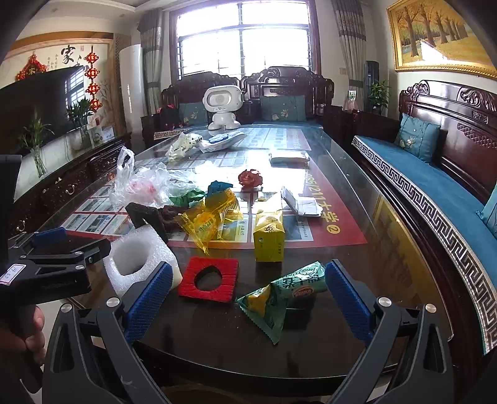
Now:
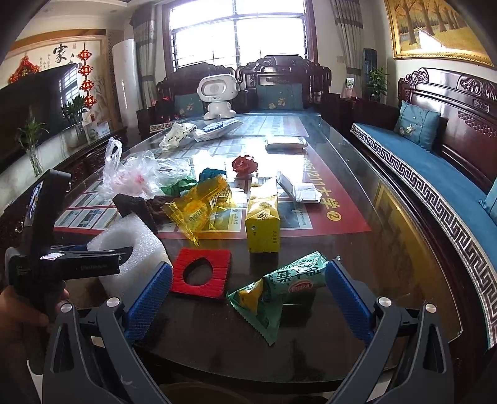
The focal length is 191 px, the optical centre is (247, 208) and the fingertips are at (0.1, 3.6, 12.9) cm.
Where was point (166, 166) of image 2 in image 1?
[175, 177]
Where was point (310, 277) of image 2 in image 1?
[311, 284]
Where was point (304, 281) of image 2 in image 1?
[306, 287]
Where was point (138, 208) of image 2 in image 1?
[151, 217]
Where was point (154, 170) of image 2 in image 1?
[165, 181]
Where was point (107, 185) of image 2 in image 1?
[120, 193]
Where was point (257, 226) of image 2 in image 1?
[264, 238]
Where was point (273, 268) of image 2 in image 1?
[279, 276]
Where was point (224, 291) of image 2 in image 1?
[233, 295]
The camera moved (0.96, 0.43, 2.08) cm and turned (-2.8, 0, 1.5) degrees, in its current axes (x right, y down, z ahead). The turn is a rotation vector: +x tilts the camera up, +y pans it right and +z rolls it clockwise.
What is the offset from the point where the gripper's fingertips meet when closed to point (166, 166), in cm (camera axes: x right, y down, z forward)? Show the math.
Same point in image 1: (175, 177)
Lens distortion: small
Without the rotation = (175, 177) rotated by (2.8, 0, -1.5) degrees = (173, 169)
Disparity in x = 173 - 166 = 7 px, too small to triangulate
Estimated depth ≈ 31.9 cm
Right of the camera ≈ -14.8 cm
Down from the camera ≈ -7.7 cm
Offset = (right, down, depth) - fingertips = (-14.8, -7.7, 31.9) - (0.1, 3.6, 12.9) = (-14.9, -11.3, 19.0) cm
Between the fingers? no
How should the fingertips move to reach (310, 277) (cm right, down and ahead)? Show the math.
Same point in image 1: (311, 284)
Lens distortion: too large to triangulate
Estimated depth ≈ 13.1 cm
Right of the camera ≈ 4.7 cm
Down from the camera ≈ 5.2 cm
Offset = (right, down, depth) - fingertips = (4.7, 5.2, 13.1) - (0.1, 3.6, 12.9) = (4.6, 1.6, 0.2) cm
Between the fingers? maybe
